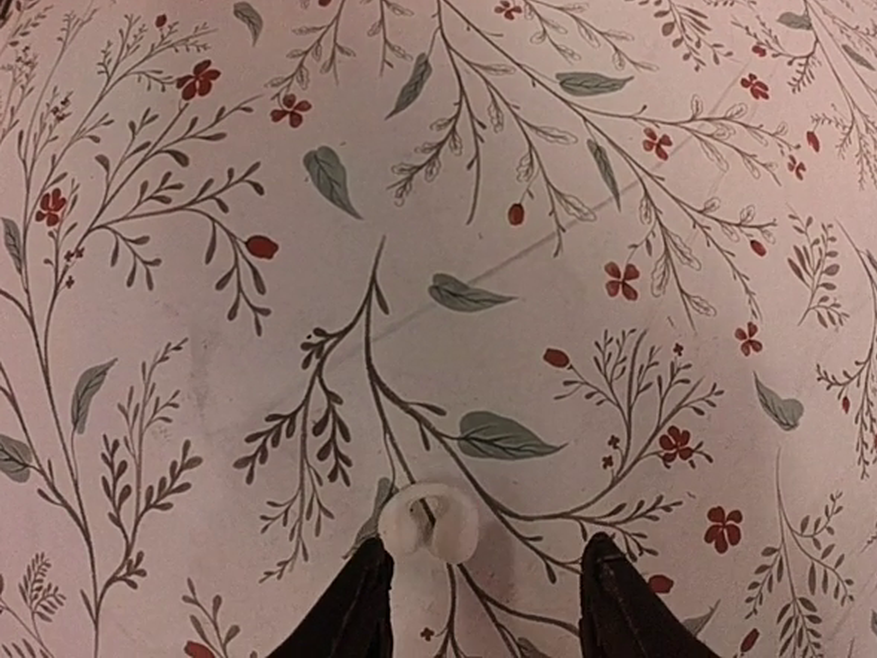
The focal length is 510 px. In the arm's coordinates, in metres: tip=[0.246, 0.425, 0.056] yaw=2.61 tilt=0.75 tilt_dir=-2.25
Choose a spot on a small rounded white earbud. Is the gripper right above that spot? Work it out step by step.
Small rounded white earbud: pixel (454, 535)
Spot straight below the gripper: (462, 526)
Gap right in the image ~ -0.002 m
Gap up in the image ~ -0.002 m
Image right, in the arm's axes = (cos(yaw), sin(yaw)) = (cos(2.61), sin(2.61)) = (-0.862, 0.507)
Image up, in the arm's axes = (-sin(yaw), cos(yaw)) = (-0.507, -0.862)
Move = gap right * image right + gap up * image up = -0.002 * (-0.862, 0.507) + (-0.002) * (-0.507, -0.862) = (0.003, 0.001) m
Target = tip + move = (0.246, 0.425) + (0.003, 0.001) = (0.249, 0.426) m
Length of the move = sqrt(0.003**2 + 0.001**2) = 0.003 m
Lined up (within 0.02 m)? 0.003 < 0.02, so yes
